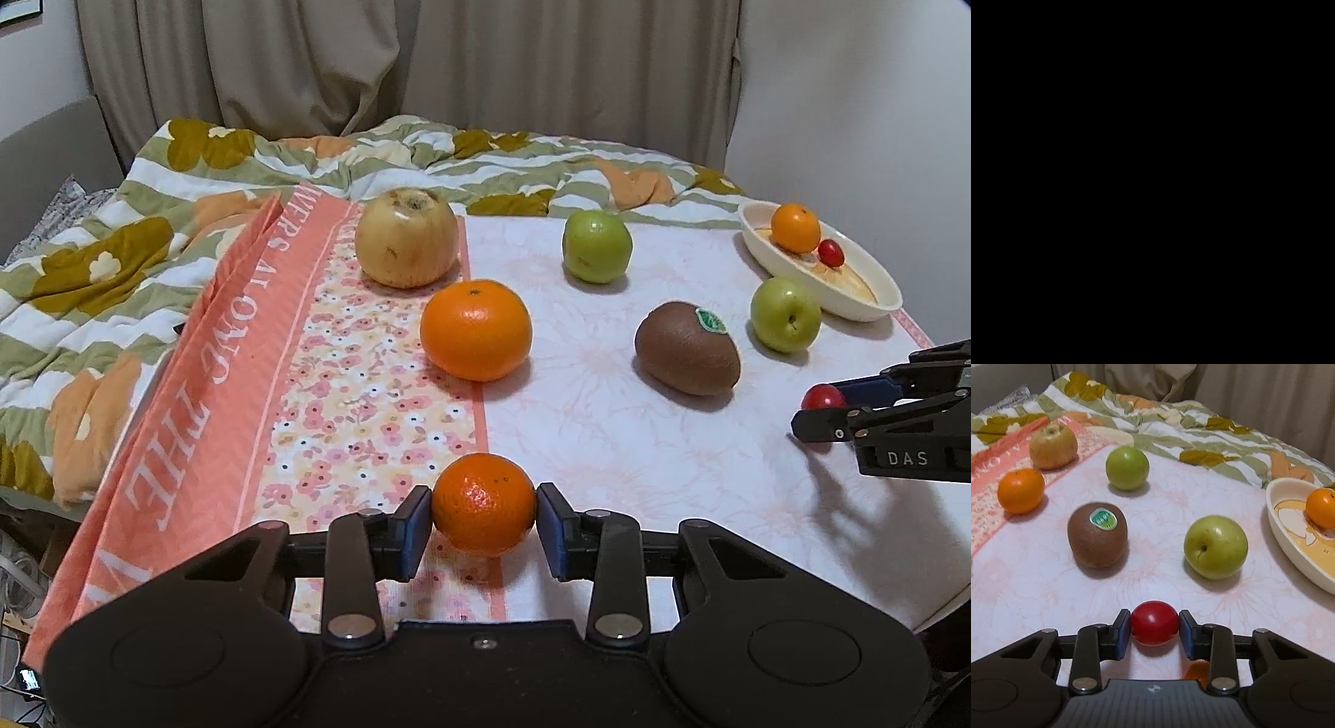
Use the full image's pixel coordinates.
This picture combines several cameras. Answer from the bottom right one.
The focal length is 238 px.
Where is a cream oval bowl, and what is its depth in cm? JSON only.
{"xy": [1305, 560], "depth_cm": 18.8}
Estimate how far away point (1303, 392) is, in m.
0.837
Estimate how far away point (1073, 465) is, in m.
0.313
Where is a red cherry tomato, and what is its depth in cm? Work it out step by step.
Pixel: (1155, 622)
Edge pixels: (1154, 600), (1154, 646)
Size in the image = 646 - 600 = 46 px
Real size ≈ 2.8 cm
Distance = focal length * real size / size in the image = 238 * 2.8 / 46 = 14.5 cm
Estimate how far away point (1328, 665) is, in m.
0.055
